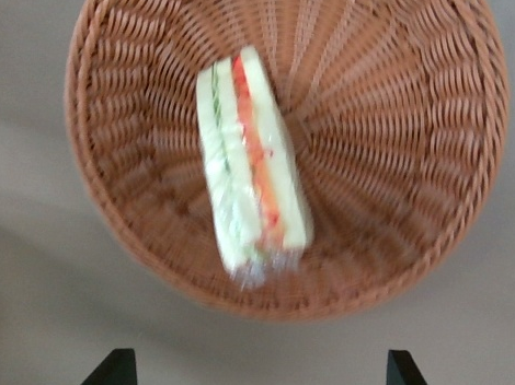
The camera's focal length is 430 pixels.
Operator: Rotating the image by a full turn, which half holds the basket @ 403,116, right or left?
a. left
b. right
Robot: b
Operator: On which side should I place a label so it stays clear of the basket @ 403,116, right or left?
a. left
b. right
Robot: a
